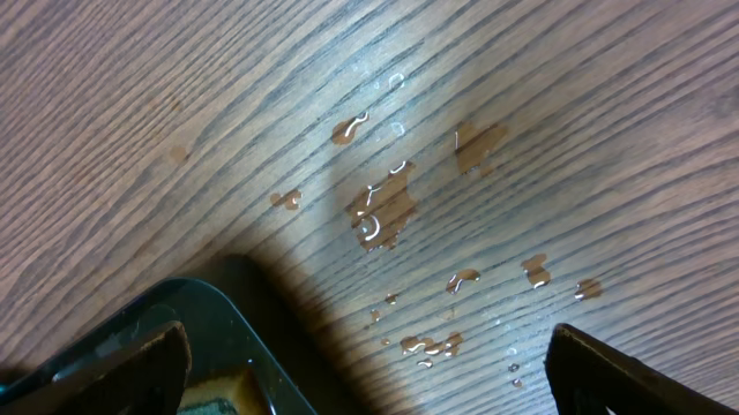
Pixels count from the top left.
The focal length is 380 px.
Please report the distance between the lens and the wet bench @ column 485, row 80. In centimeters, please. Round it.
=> 16 centimeters
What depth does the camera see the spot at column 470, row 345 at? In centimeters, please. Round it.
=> 19 centimeters
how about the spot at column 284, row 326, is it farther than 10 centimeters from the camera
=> Yes
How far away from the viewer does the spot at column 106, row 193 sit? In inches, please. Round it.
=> 8 inches
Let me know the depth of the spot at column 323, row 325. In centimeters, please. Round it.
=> 20 centimeters
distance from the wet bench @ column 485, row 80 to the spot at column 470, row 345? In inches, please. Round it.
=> 5 inches
